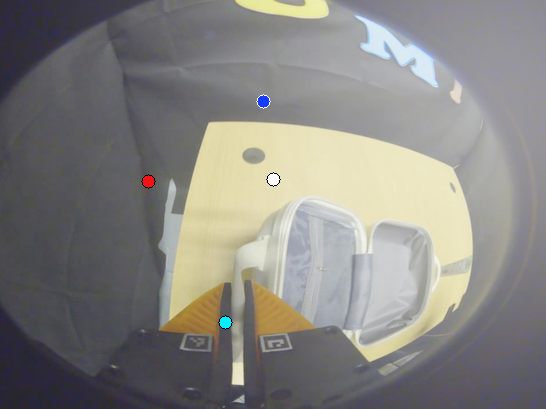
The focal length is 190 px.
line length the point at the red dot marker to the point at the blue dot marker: 0.710 m
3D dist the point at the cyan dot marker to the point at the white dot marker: 0.254 m
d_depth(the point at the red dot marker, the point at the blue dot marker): 0.156 m
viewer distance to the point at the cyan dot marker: 0.075 m
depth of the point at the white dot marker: 0.298 m
